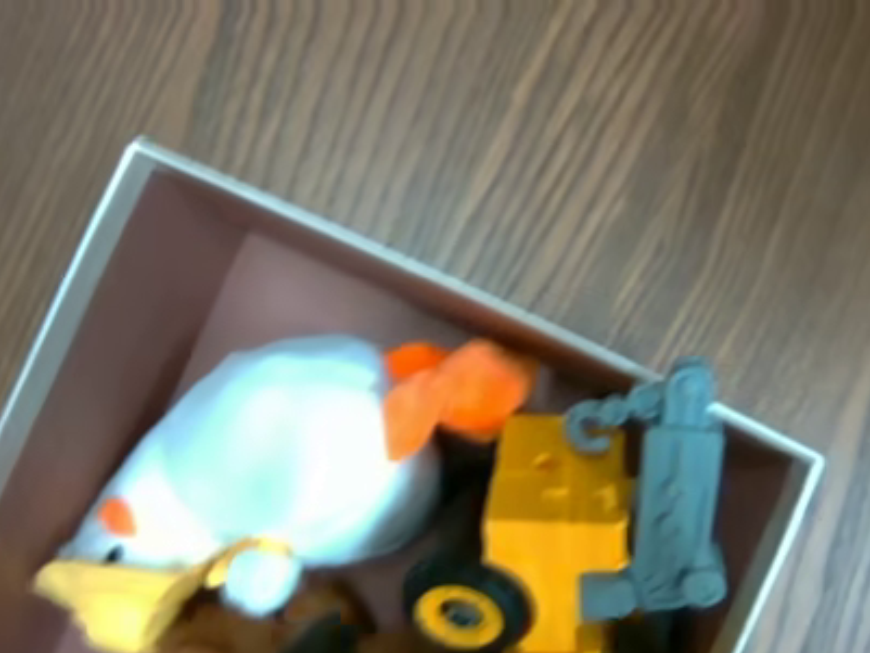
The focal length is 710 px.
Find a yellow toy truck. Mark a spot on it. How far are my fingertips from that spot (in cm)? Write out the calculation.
Where the fingertips would meet: pixel (476, 641), depth ≈ 9.5 cm
Yellow toy truck: pixel (515, 608), depth ≈ 16.9 cm
Forward = object depth - fingertip depth = 16.9 - 9.5 = 7.4 cm
Right of the fingertips ≈ 0.9 cm
Down from the fingertips ≈ 1.8 cm
Straight-line distance = √(forward² + right² + down²) = √(7.4² + 0.9² + 1.8²) = 7.7 cm
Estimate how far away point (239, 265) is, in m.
0.265
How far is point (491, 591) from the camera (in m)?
0.167
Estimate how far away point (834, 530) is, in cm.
26.7
